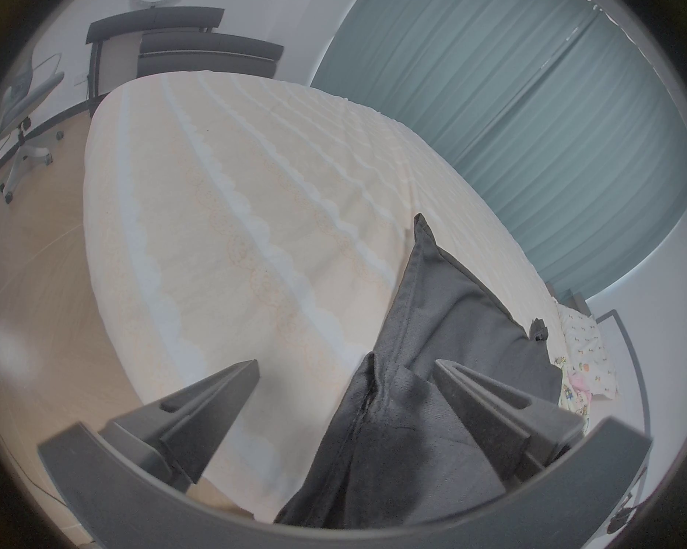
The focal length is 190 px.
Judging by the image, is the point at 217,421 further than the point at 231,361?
No

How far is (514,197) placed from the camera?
1.05m

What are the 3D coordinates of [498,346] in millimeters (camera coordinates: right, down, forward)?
(208, 98, 204)

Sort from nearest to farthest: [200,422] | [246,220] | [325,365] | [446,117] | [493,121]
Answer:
[200,422] → [325,365] → [246,220] → [493,121] → [446,117]

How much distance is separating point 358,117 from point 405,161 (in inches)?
10.53

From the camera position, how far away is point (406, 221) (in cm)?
24.5

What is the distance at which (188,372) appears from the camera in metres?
0.07

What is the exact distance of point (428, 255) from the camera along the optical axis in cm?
20.6

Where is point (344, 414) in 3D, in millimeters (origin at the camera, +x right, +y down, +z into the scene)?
(0, 76, 90)

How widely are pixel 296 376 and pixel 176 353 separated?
64 mm

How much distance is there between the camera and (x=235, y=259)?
0.365ft

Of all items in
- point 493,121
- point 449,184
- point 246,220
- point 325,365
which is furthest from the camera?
point 493,121

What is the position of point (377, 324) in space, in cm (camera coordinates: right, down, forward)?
(2.5, 3.7, 13.9)

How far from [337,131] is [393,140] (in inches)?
10.54

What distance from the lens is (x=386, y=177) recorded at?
29.8cm

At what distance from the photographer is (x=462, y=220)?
0.41 meters

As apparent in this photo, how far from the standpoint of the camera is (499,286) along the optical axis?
334mm

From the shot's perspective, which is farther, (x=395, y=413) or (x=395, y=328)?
(x=395, y=328)

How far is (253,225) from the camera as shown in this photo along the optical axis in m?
0.13

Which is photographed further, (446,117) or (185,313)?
(446,117)

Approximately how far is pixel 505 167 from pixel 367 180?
1497mm

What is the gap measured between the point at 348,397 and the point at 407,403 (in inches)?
1.54

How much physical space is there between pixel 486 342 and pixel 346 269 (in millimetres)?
196
